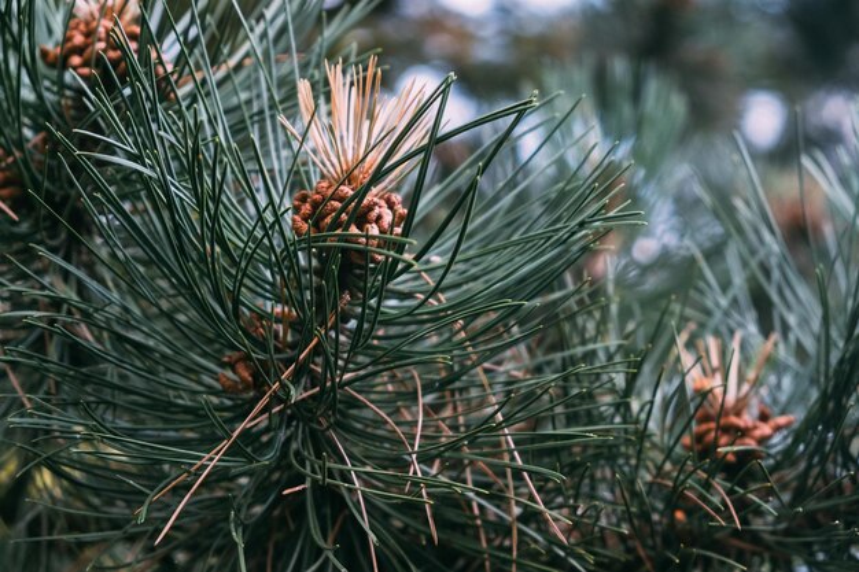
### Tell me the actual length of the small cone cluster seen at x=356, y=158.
Approx. 0.068 m

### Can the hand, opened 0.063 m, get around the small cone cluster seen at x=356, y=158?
Yes

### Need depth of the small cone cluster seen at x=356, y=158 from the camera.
Approx. 0.527 m

